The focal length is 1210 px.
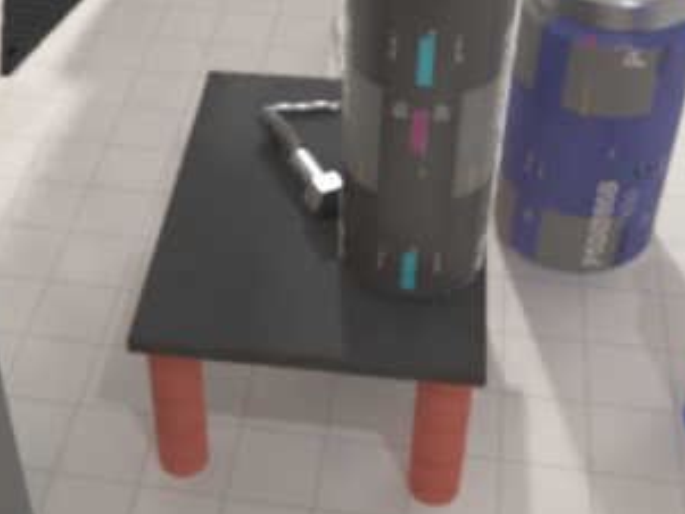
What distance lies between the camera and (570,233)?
1.811ft

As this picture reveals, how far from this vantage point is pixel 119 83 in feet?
2.219

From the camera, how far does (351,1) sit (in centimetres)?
36.9

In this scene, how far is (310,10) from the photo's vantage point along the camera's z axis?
73.6 centimetres

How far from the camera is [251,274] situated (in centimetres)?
44.6

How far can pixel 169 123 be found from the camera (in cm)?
65.0

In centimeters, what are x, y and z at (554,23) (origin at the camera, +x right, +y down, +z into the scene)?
(8.5, -9.4, 49.3)

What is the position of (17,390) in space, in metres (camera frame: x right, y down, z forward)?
(-0.139, 0.057, 0.512)

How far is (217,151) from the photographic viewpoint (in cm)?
49.8

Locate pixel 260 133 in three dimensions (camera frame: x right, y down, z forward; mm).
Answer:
(-35, -52, 507)

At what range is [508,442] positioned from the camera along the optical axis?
502 millimetres

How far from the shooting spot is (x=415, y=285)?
42.9 centimetres
